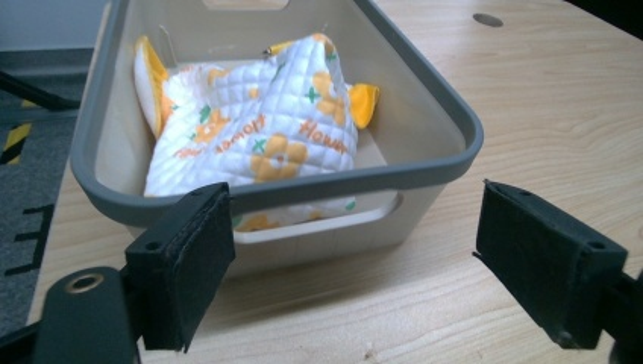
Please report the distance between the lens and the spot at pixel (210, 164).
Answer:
approx. 16.7 cm
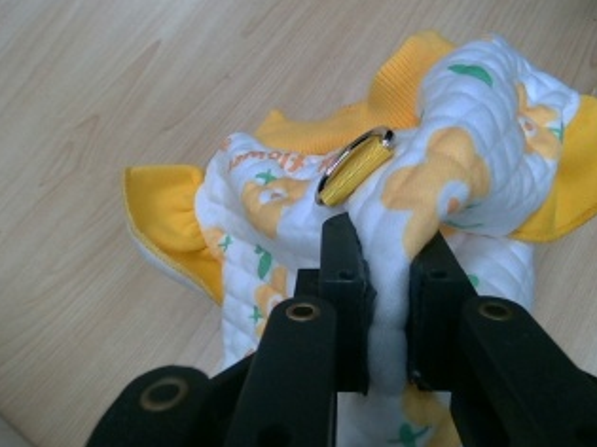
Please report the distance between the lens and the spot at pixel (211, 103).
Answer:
approx. 28.5 cm
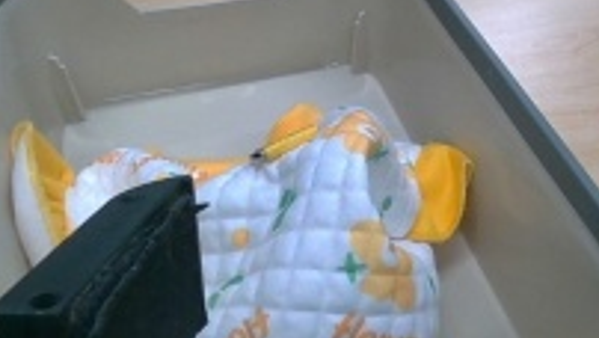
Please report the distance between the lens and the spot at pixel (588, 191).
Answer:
approx. 19.8 cm
